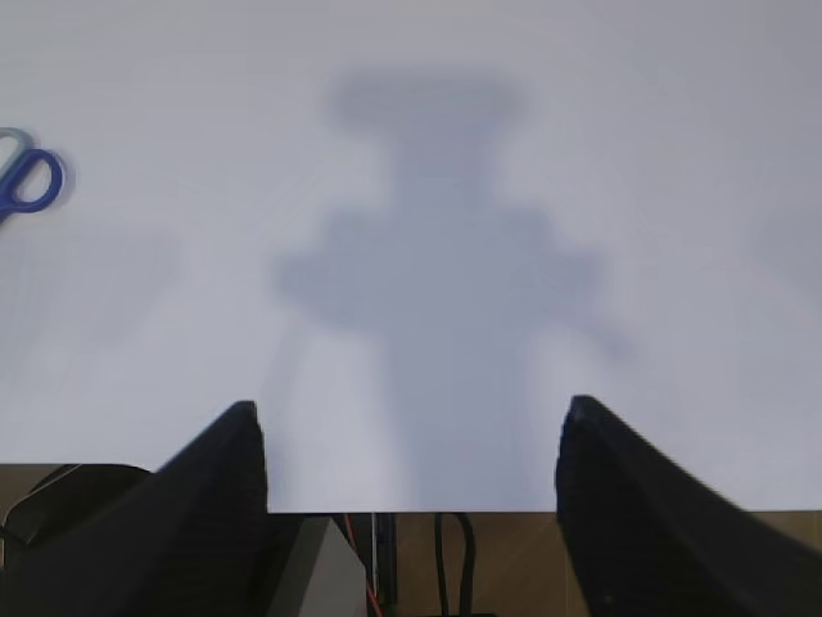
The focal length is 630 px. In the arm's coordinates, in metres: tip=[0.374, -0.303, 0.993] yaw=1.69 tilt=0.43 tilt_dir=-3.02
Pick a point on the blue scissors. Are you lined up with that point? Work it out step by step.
Blue scissors: at (16, 170)
Going straight down, the gripper lands at: (400, 334)
Gap right in the picture: about -0.199 m
Gap up in the picture: about 0.086 m
Picture right, in the arm's axes = (cos(yaw), sin(yaw)) = (cos(1.69), sin(1.69)) = (-0.119, 0.993)
Picture up, in the arm's axes = (-sin(yaw), cos(yaw)) = (-0.993, -0.119)
Move = gap right * picture right + gap up * picture up = -0.199 * (-0.119, 0.993) + 0.086 * (-0.993, -0.119) = (-0.062, -0.208) m
New position = tip + move = (0.374, -0.303) + (-0.062, -0.208) = (0.312, -0.511) m
Length of the move = sqrt((-0.062)^2 + (-0.208)^2) = 0.217 m
Lined up (within 0.02 m)? 0.217 >= 0.02, so no
